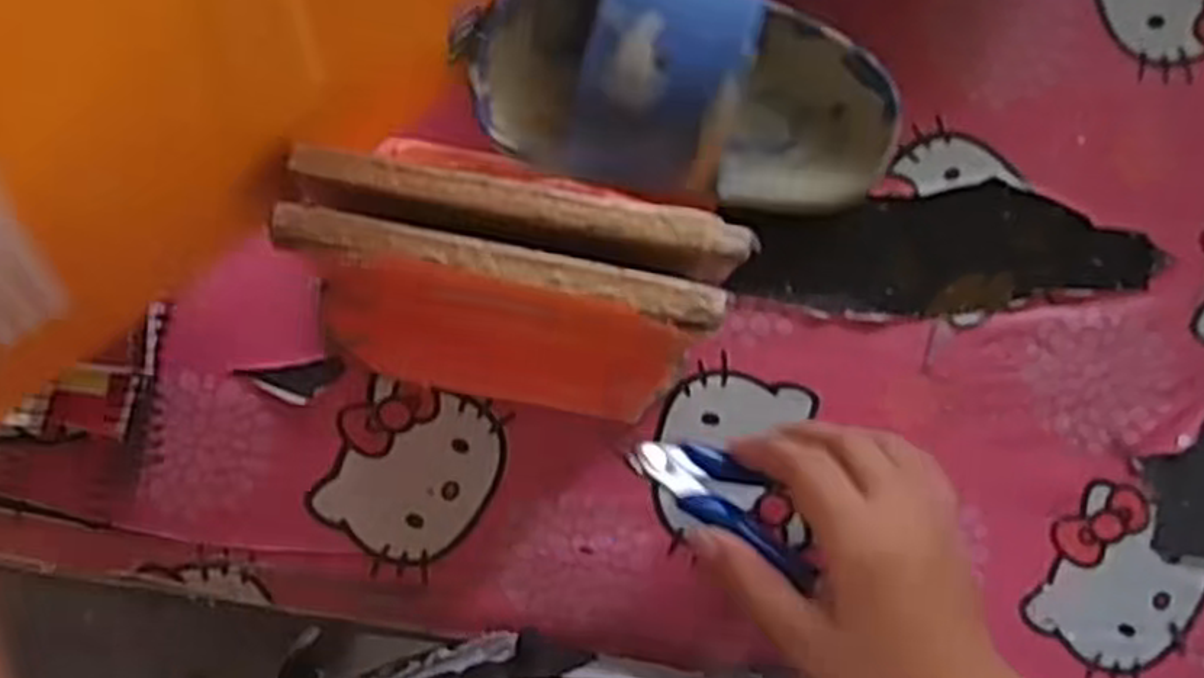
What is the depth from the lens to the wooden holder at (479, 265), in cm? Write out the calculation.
Edge pixels: (271, 213), (722, 324)
Real size parallel to the image plane ≈ 17.8 cm
Size in the image = √((722 - 271)² + (324 - 213)²) = 464 px
Focal length ≈ 1070 px
Depth = focal length · real size / size in the image = 1070 · 17.8 / 464 = 41.0 cm
